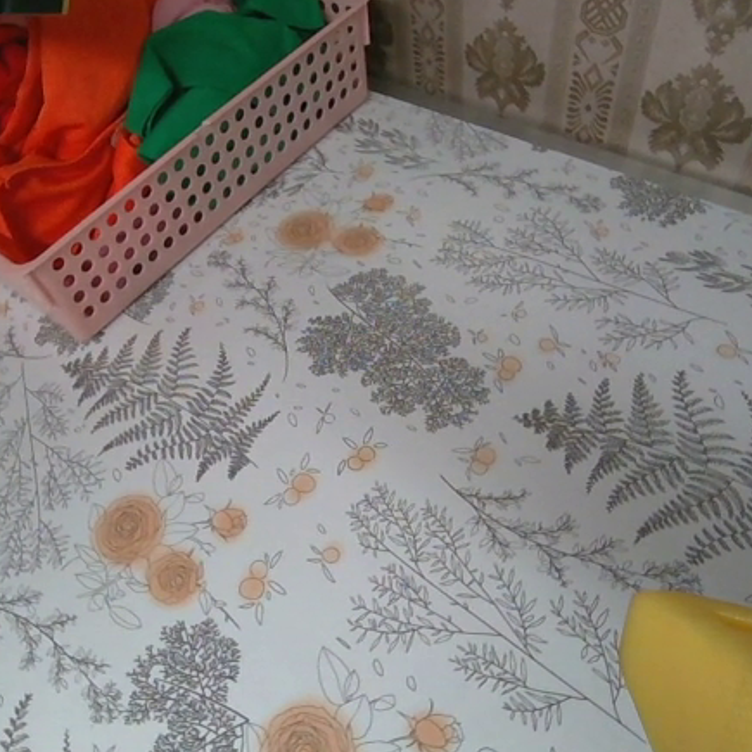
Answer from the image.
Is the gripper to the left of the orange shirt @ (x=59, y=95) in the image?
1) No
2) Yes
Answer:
1) No
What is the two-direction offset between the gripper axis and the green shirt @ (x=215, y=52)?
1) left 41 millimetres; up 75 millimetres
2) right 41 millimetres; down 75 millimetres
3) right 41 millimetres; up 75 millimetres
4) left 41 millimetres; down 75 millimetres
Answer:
1) left 41 millimetres; up 75 millimetres
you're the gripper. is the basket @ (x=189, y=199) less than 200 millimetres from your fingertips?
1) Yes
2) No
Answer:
2) No
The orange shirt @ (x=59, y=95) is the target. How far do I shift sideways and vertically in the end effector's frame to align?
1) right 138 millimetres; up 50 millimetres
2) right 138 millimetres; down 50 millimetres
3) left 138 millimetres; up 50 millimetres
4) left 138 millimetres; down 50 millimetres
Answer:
3) left 138 millimetres; up 50 millimetres
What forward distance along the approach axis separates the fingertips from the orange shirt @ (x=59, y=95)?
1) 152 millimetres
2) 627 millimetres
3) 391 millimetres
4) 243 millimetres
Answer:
3) 391 millimetres
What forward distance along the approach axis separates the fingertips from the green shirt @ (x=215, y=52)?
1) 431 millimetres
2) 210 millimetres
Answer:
1) 431 millimetres
